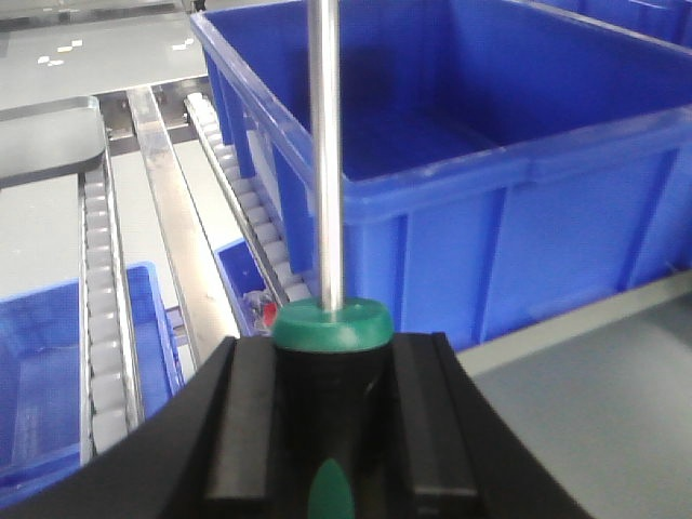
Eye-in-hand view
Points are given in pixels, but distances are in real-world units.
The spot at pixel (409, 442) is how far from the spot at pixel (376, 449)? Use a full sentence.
Between the spot at pixel (376, 449) and the spot at pixel (409, 442), the distance is 2.6 cm.

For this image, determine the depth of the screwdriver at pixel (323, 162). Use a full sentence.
In this image, the depth of the screwdriver at pixel (323, 162) is roughly 10.7 cm.

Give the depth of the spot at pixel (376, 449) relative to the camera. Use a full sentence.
The spot at pixel (376, 449) lies at roughly 10.2 cm from the camera.

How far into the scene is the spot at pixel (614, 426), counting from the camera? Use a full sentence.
The spot at pixel (614, 426) is at a depth of 34.8 cm.

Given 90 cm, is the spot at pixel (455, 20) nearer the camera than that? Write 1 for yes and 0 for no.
1

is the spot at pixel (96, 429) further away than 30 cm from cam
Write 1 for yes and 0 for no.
1

